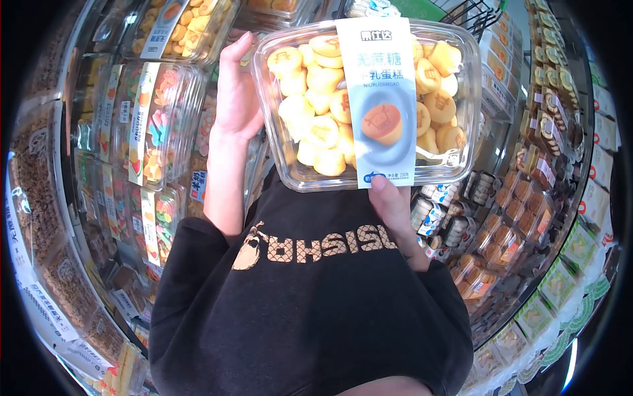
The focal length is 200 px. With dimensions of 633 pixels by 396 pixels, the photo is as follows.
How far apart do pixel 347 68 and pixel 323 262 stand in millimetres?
191

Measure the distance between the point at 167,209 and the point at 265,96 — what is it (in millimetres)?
322

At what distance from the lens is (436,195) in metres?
0.75

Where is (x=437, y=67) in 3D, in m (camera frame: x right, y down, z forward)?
(0.111, -0.120, 0.135)

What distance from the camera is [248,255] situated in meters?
0.20

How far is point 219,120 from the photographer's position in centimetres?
17.6

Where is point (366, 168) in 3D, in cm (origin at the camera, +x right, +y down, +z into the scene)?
(4.8, -2.9, 19.6)

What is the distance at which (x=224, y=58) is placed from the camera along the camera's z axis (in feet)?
0.40

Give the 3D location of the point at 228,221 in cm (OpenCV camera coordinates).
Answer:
(-13.1, 3.5, 27.7)

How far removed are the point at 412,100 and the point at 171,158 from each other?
374 millimetres

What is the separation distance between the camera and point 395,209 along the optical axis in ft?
0.68

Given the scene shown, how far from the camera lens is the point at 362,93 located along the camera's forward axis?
0.501 ft

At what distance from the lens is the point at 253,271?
18.8 centimetres

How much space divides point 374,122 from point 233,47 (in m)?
0.14

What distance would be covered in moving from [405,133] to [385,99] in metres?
0.04

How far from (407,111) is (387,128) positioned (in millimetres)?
25

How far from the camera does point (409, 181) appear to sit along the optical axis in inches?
7.67

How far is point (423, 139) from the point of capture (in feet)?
0.58
